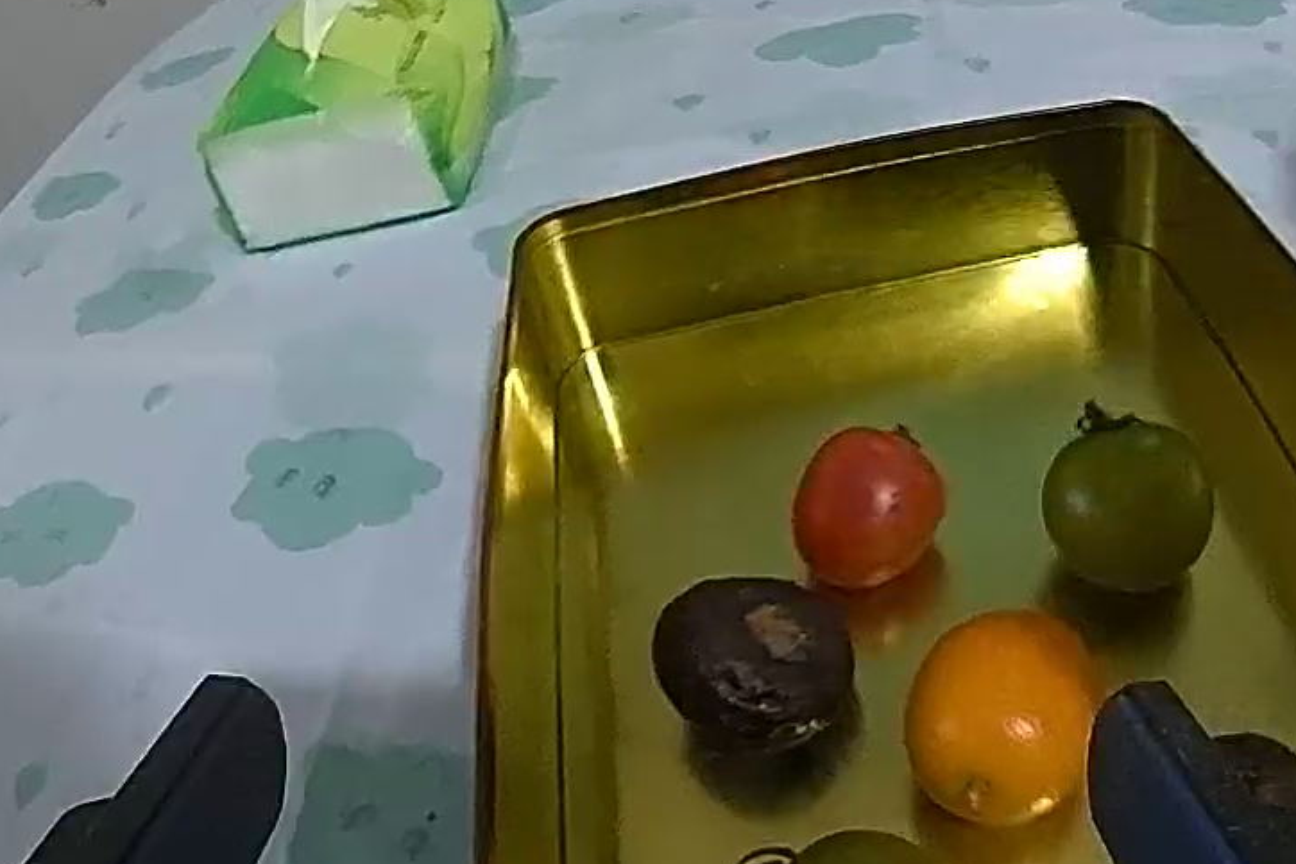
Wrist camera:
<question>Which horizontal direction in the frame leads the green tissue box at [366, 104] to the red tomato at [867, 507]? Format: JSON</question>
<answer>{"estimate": "right"}</answer>
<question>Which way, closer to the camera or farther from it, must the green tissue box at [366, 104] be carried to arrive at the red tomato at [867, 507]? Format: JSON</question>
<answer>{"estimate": "closer"}</answer>
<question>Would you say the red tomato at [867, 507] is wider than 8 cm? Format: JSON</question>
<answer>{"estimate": false}</answer>
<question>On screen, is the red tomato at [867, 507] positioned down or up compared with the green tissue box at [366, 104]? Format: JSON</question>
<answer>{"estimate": "down"}</answer>
